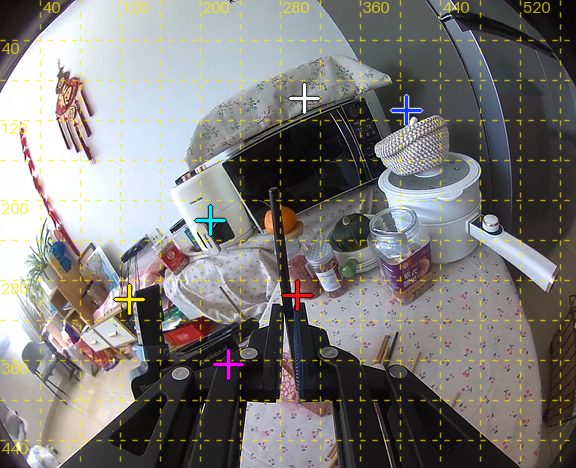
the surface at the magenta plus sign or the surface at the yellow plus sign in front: the surface at the magenta plus sign
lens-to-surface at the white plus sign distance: 18.2in
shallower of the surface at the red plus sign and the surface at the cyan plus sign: the surface at the red plus sign
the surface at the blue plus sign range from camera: 21.3in
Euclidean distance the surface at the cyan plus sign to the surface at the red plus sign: 15.0in
